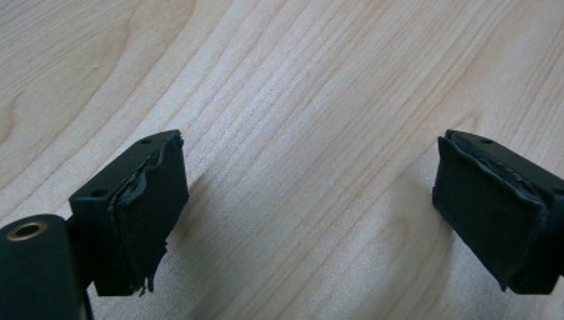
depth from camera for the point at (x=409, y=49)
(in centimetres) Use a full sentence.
The point at (x=409, y=49) has a depth from the camera of 12.4 cm.
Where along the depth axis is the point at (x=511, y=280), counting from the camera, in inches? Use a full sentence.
The camera sees the point at (x=511, y=280) at a depth of 2.6 in.
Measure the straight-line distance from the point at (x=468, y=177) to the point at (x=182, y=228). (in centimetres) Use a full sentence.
The point at (x=182, y=228) lies at a distance from the point at (x=468, y=177) of about 8.0 cm.
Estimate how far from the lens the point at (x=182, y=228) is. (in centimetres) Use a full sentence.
Relative to the camera, the point at (x=182, y=228) sits at a depth of 9.7 cm.
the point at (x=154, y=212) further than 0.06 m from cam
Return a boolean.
True
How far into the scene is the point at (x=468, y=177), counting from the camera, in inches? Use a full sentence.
The z-distance from the camera to the point at (x=468, y=177) is 3.1 in.
